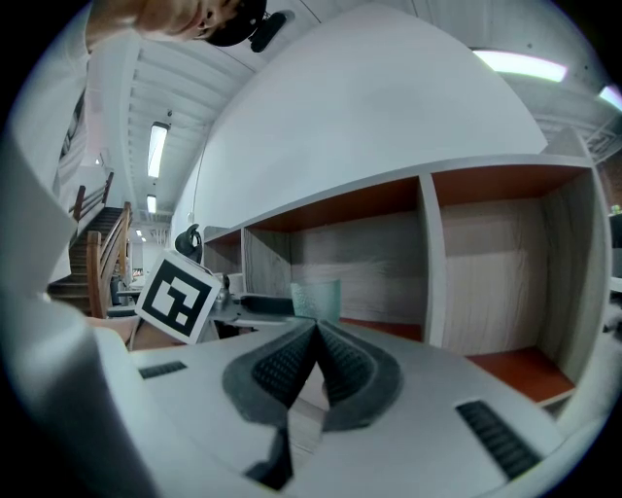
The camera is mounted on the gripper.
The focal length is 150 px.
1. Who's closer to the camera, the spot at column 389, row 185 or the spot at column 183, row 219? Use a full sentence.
Out of the spot at column 389, row 185 and the spot at column 183, row 219, closest to the camera is the spot at column 389, row 185.
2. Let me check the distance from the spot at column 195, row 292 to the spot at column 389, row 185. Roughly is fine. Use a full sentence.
A straight line from the spot at column 195, row 292 to the spot at column 389, row 185 would be 8 in long.
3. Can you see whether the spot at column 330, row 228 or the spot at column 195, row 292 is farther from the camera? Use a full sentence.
Between the spot at column 330, row 228 and the spot at column 195, row 292, the greater distance from the camera belongs to the spot at column 330, row 228.
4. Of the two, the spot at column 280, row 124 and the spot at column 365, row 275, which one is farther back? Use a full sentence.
Of the spot at column 280, row 124 and the spot at column 365, row 275, the one sitting further away is the spot at column 280, row 124.
